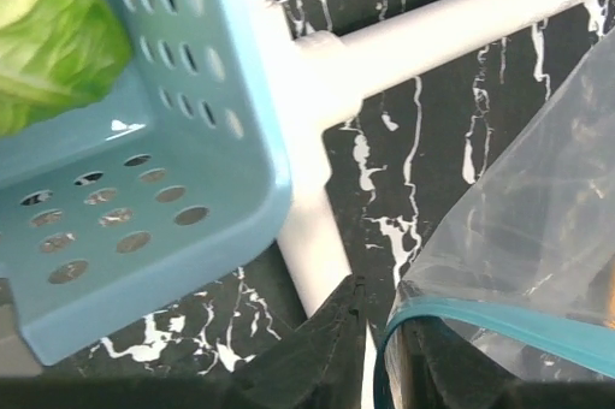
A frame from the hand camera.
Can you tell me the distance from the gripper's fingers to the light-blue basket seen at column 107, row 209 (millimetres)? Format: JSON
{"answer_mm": 75}
